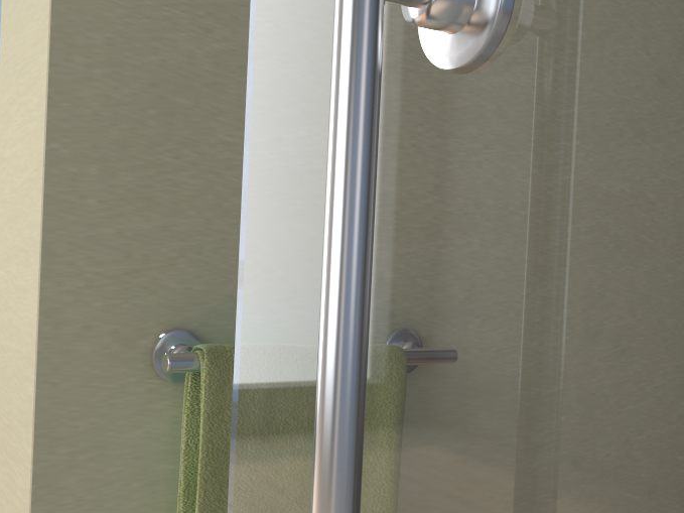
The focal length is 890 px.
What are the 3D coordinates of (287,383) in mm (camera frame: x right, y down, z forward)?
(-25, 58, 404)

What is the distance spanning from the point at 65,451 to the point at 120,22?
35 cm

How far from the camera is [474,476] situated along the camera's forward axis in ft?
0.95

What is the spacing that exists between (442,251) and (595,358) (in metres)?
0.08

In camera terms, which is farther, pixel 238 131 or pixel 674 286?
pixel 238 131

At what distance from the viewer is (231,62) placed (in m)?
0.78

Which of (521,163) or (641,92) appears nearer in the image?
(641,92)

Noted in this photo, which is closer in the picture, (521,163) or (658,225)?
(658,225)

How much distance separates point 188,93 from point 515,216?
53 cm

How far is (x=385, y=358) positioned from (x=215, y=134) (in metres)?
0.48

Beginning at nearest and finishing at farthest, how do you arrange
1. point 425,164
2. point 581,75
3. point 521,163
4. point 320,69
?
1. point 581,75
2. point 521,163
3. point 425,164
4. point 320,69

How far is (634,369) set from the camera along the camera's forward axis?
0.78ft

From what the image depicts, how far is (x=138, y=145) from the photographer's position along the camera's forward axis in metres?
0.74

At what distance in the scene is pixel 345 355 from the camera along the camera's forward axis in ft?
0.90

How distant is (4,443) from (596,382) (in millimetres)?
673

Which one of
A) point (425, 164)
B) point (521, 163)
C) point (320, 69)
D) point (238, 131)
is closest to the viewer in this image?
point (521, 163)

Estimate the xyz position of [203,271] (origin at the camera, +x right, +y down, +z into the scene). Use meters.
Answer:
(-0.12, 0.01, 0.78)

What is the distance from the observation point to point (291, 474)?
40cm

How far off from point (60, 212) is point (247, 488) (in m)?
0.36

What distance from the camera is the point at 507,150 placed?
284 mm

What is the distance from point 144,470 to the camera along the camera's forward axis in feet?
2.47

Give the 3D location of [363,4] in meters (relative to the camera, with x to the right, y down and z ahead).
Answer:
(0.01, -0.08, 0.27)

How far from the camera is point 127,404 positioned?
744mm
